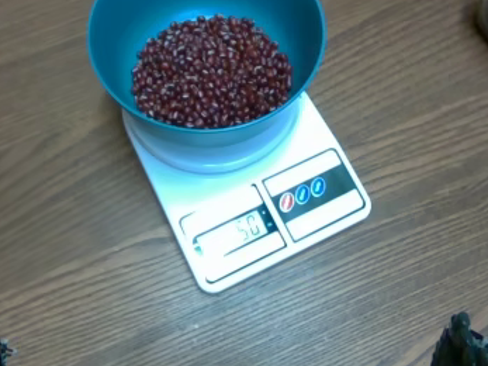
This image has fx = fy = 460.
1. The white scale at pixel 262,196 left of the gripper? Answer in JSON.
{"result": false}
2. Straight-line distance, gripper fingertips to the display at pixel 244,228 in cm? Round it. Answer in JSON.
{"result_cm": 26}
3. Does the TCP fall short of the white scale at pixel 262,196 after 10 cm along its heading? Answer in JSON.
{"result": true}
